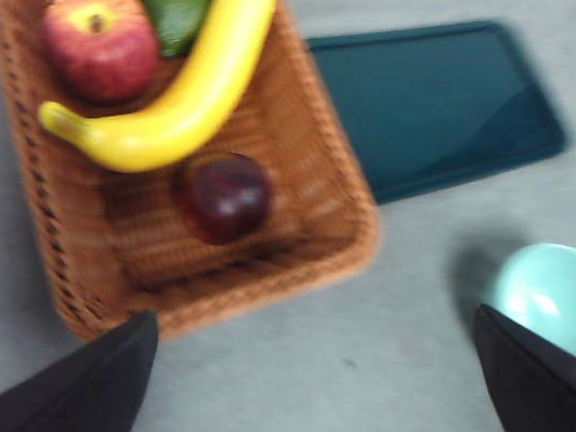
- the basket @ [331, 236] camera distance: 34.1 cm.
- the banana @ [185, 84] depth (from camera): 33.7 cm.
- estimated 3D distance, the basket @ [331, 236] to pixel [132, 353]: 24.0 cm.
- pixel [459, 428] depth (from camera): 35.7 cm.
